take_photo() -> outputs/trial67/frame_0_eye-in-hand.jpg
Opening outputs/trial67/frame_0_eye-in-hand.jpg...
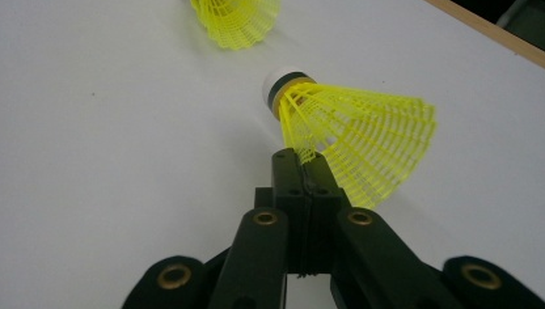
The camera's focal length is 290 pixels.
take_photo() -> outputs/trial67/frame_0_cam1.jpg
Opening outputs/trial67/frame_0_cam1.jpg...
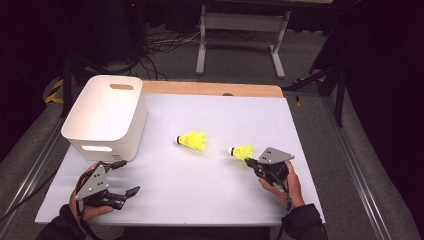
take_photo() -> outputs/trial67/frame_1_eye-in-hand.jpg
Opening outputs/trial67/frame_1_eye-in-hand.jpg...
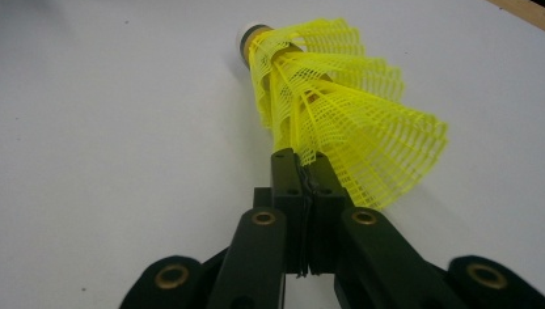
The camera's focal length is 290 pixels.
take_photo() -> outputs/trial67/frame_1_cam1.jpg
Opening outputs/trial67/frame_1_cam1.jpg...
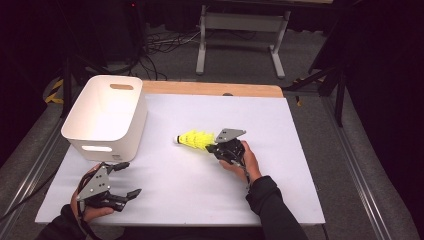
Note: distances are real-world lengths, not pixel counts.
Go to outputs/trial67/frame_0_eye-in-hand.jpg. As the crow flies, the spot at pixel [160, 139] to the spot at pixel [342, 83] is 141 millimetres.
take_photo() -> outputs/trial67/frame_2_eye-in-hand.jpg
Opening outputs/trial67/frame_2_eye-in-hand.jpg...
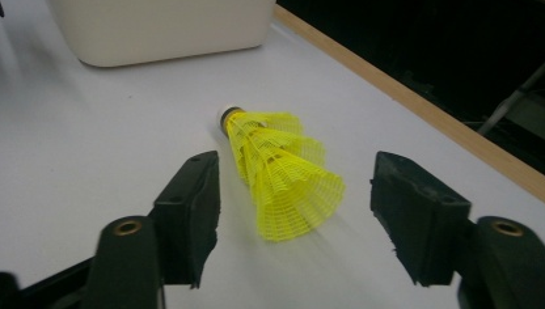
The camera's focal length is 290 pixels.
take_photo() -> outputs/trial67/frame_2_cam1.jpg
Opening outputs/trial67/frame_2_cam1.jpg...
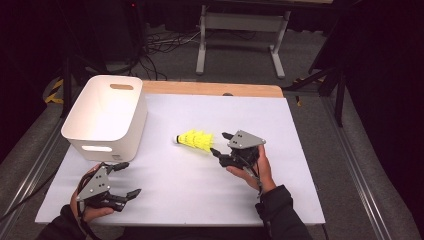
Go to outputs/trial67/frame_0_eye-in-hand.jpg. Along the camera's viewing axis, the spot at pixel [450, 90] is 239 millimetres out.
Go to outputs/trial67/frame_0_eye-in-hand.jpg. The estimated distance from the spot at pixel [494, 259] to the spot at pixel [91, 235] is 208 millimetres.
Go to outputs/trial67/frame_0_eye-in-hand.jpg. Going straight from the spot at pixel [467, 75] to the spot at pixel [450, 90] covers 37 millimetres.
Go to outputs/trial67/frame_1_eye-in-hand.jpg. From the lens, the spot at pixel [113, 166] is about 143 millimetres away.
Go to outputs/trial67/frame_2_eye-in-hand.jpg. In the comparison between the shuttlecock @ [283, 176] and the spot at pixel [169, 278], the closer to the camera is the spot at pixel [169, 278].
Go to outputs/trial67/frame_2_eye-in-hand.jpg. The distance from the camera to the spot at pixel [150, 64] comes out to 323 millimetres.
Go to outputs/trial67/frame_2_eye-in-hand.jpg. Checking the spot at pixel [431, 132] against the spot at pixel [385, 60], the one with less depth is the spot at pixel [431, 132].
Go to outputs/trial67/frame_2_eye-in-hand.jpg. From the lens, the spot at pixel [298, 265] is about 194 millimetres away.
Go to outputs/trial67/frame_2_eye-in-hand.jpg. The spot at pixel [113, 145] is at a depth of 233 millimetres.
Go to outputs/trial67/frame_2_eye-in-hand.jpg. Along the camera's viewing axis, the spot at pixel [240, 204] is 218 millimetres out.
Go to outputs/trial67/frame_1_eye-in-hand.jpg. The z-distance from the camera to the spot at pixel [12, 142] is 148 millimetres.
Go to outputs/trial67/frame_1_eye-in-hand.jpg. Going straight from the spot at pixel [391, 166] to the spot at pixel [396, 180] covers 7 millimetres.
